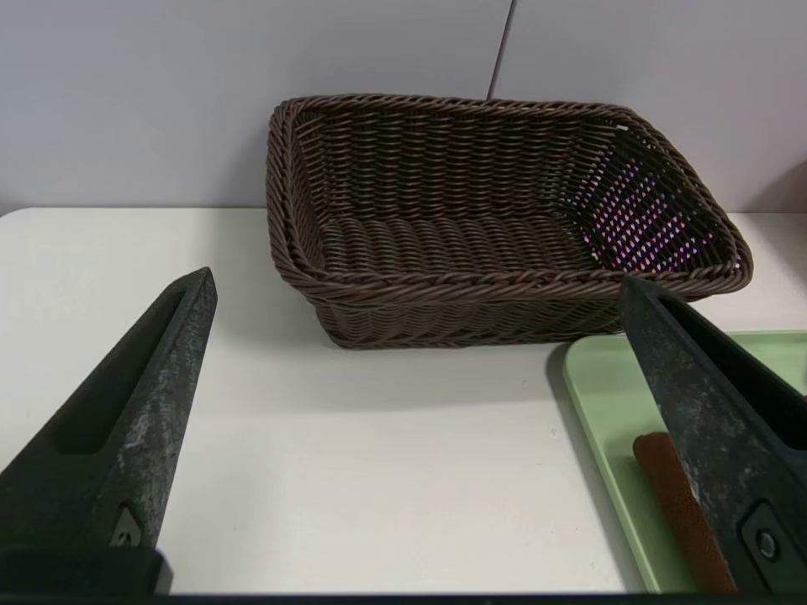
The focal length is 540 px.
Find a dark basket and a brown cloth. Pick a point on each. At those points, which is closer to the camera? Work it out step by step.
Dark basket: at (469, 213), depth ≈ 47.6 cm
Brown cloth: at (656, 455), depth ≈ 31.2 cm
Depths: 31.2 < 47.6
Closer to the camera: brown cloth
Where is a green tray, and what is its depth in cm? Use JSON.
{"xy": [603, 376], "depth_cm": 38.0}
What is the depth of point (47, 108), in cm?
39.5
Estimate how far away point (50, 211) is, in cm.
45.3
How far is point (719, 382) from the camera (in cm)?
8.7
